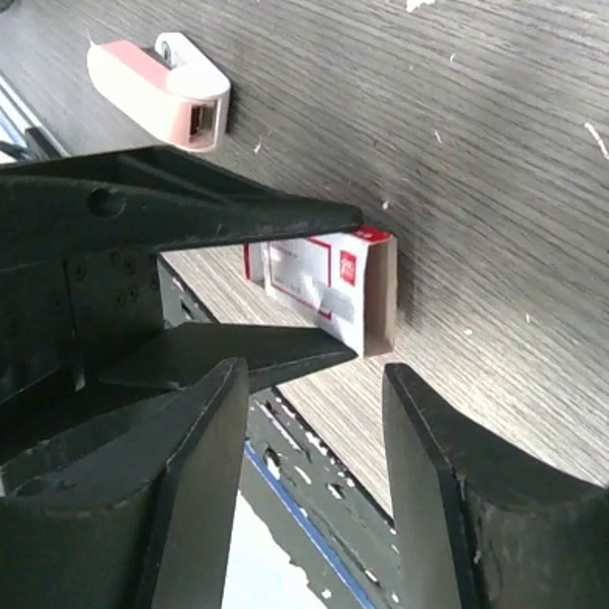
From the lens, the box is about twenty centimetres away.
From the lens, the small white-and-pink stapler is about twenty-four centimetres away.
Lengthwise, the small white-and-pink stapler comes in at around six centimetres.
